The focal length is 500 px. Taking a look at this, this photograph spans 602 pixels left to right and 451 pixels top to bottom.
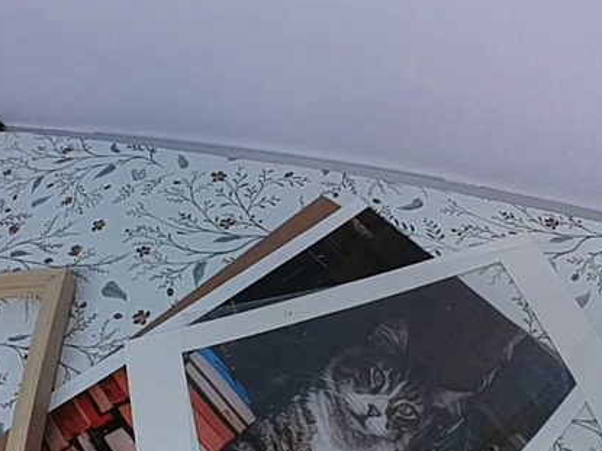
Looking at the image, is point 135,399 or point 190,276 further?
point 190,276

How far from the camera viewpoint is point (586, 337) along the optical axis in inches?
15.07

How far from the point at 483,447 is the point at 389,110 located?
1.114 ft

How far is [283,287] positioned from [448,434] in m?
0.193

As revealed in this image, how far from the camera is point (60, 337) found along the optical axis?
1.312 ft

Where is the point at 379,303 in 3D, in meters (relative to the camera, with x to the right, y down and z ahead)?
(0.068, 0.068, 0.424)

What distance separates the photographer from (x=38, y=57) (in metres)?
0.586

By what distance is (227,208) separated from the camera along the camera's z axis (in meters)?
0.519

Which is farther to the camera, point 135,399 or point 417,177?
point 417,177

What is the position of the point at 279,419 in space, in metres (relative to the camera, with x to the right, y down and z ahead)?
(-0.015, 0.147, 0.355)

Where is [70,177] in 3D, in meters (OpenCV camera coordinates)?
(-0.290, -0.062, 0.576)

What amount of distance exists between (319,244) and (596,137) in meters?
0.309

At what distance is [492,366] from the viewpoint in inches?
14.73

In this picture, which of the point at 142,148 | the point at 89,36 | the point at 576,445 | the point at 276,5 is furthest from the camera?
the point at 142,148

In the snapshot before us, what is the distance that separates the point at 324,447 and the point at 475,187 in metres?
0.324

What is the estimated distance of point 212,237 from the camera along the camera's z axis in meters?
0.491

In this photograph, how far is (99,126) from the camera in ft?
2.139

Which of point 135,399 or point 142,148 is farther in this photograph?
point 142,148

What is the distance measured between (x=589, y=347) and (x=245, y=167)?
1.330ft

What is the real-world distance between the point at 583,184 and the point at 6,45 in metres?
0.762

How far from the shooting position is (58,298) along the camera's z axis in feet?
1.361

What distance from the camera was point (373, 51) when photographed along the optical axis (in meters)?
0.462

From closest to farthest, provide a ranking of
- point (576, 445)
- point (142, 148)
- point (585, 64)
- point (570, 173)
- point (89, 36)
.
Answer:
point (576, 445) < point (585, 64) < point (570, 173) < point (89, 36) < point (142, 148)
